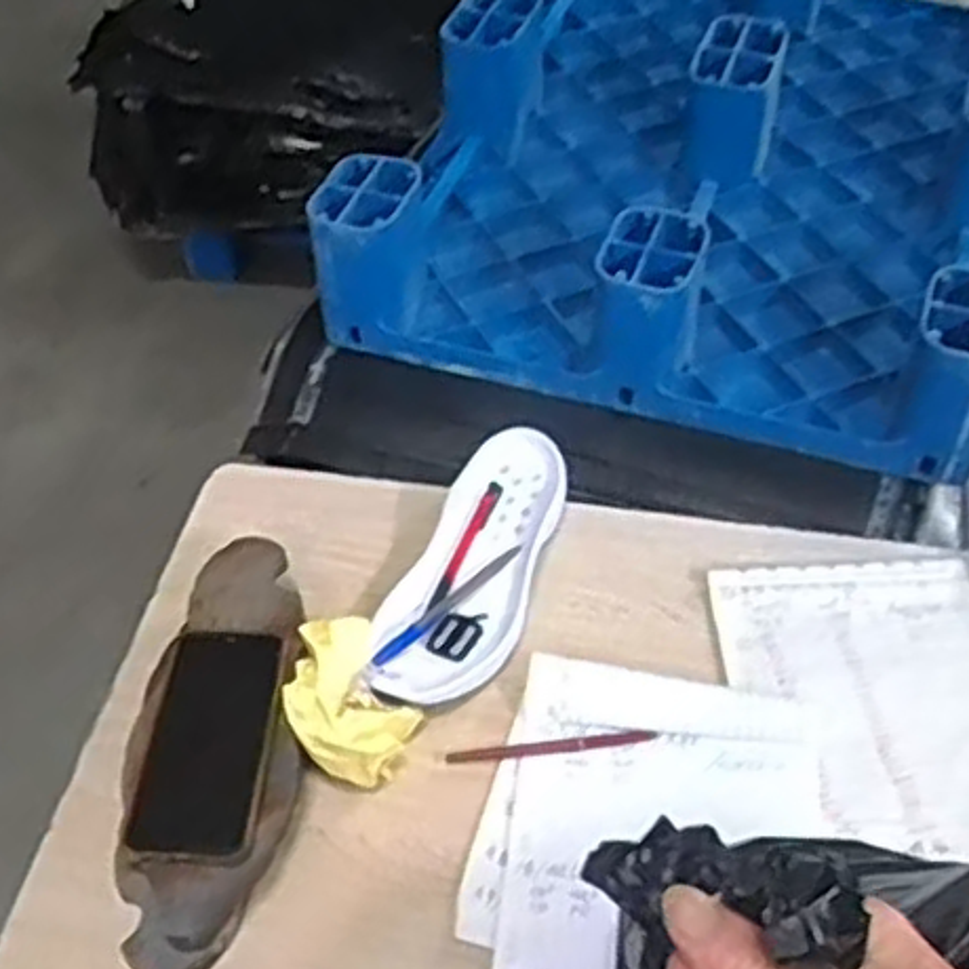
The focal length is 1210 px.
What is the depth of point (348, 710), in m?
0.757
